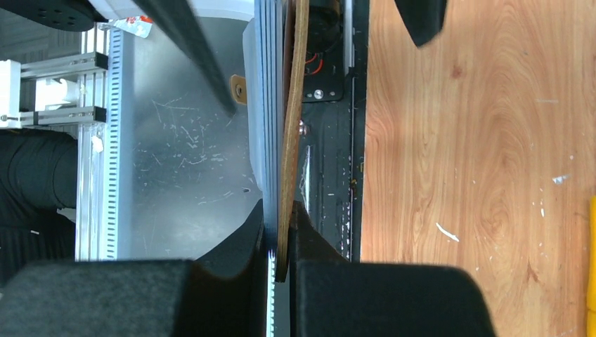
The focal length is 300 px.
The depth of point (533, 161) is 35.7 cm.
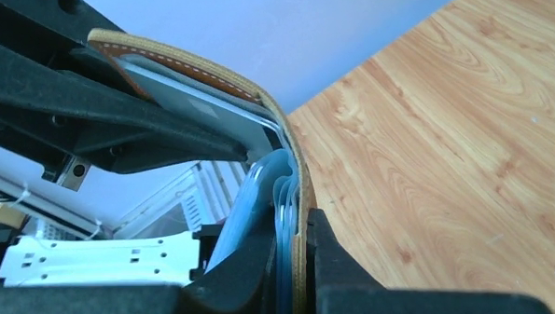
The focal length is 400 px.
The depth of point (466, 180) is 49.5 cm.
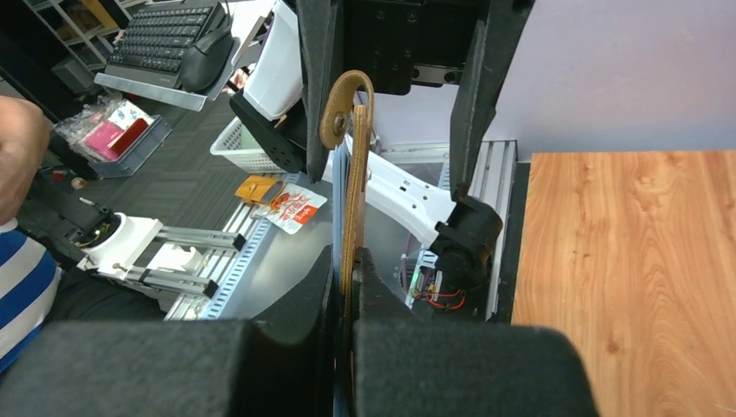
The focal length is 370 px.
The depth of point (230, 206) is 234.4 cm.
